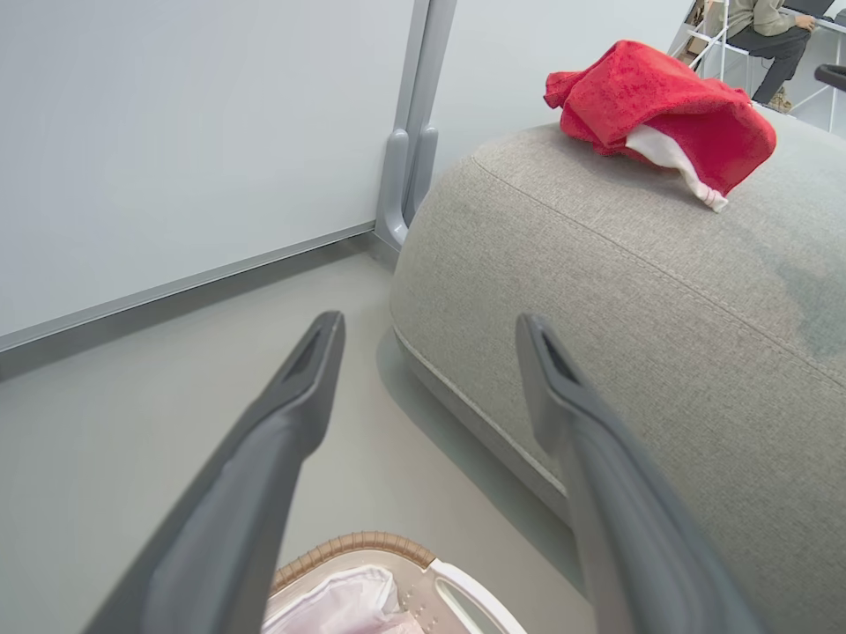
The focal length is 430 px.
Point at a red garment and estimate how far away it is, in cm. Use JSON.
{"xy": [638, 89], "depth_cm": 32.5}
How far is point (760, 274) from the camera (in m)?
0.297
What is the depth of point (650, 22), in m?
1.028
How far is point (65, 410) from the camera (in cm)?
45.5
